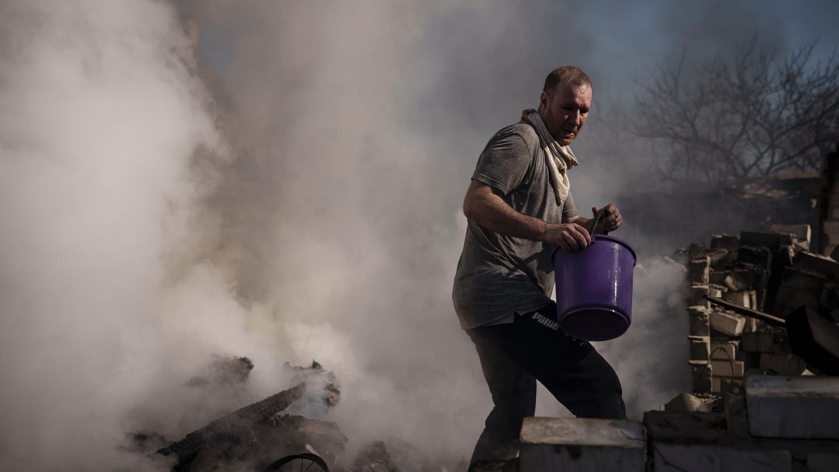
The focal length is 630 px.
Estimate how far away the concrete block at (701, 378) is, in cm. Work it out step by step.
Edges: (700, 360), (700, 393)
Actual size ~ 26.0 cm
Size in pixels = 393 - 360 = 33 px
Depth = focal length * actual size / size in pixels = 630 * 26.0 / 33 = 496.4 cm
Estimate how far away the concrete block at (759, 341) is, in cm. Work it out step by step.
Edges: (741, 341), (774, 341)
Actual size ~ 28.2 cm
Size in pixels = 774 - 741 = 33 px
Depth = focal length * actual size / size in pixels = 630 * 28.2 / 33 = 538.4 cm
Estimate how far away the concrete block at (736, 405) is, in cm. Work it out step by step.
Edges: (733, 381), (739, 436)
Actual size ~ 14.4 cm
Size in pixels = sqrt((739 - 733)**2 + (436 - 381)**2) = 55 px
Depth = focal length * actual size / size in pixels = 630 * 14.4 / 55 = 164.9 cm
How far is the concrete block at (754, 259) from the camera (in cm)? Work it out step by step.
Edges: (736, 254), (771, 260)
Actual size ~ 35.6 cm
Size in pixels = sqrt((771 - 736)**2 + (260 - 254)**2) = 36 px
Depth = focal length * actual size / size in pixels = 630 * 35.6 / 36 = 623.0 cm
